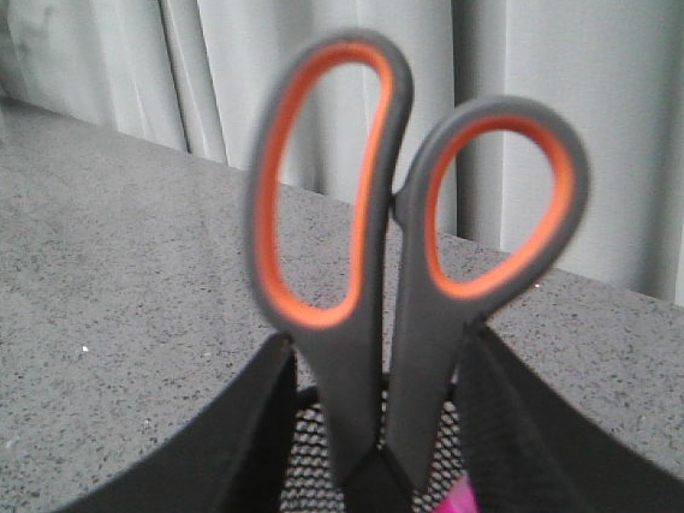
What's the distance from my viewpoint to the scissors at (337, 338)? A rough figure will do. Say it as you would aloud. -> Eleven centimetres.
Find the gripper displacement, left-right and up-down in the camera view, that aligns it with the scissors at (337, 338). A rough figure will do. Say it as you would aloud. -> One centimetre to the left, then one centimetre up.
